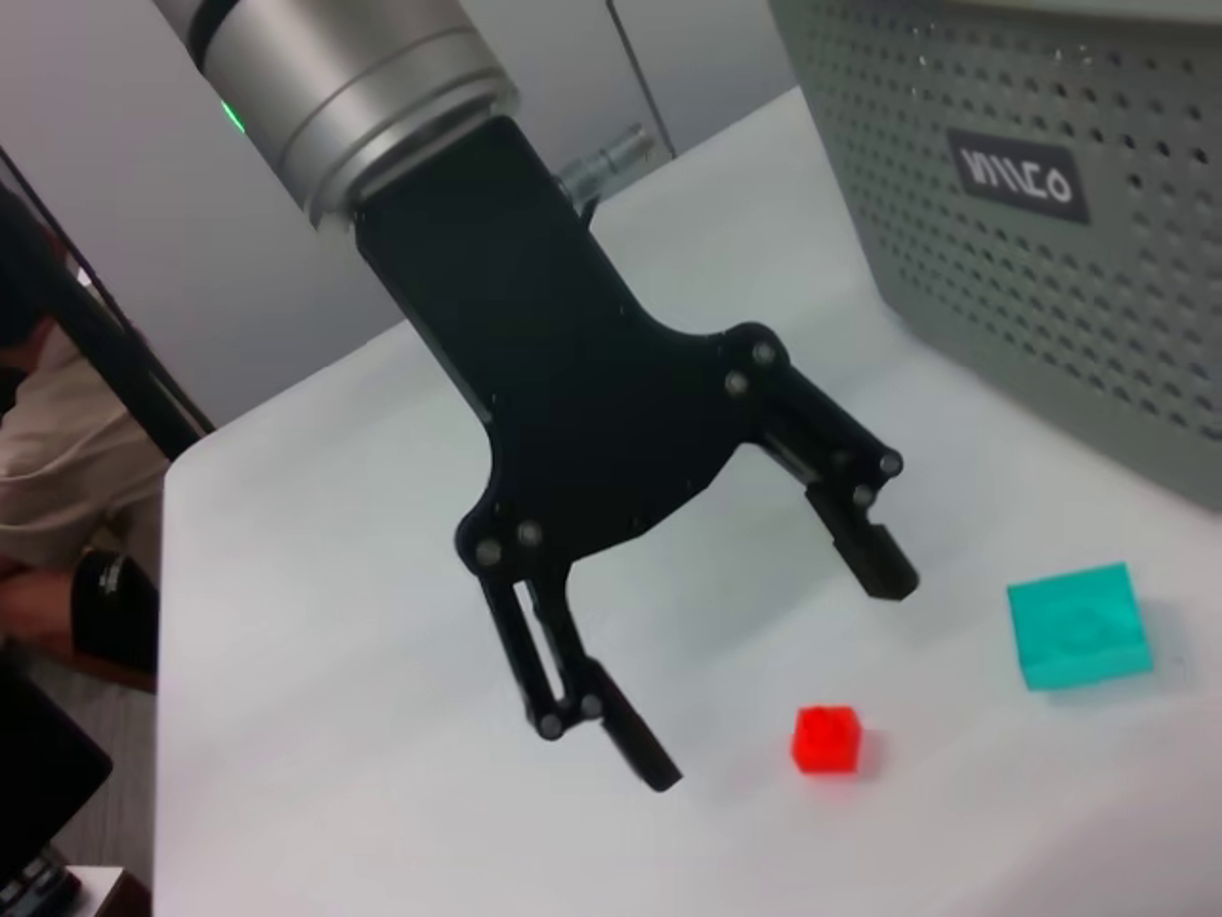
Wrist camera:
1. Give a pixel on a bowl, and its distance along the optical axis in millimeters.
Not in the image
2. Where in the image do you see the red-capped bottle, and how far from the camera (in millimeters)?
Not in this picture
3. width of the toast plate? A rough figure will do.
Can't see any toast plate
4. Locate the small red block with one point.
(827, 736)
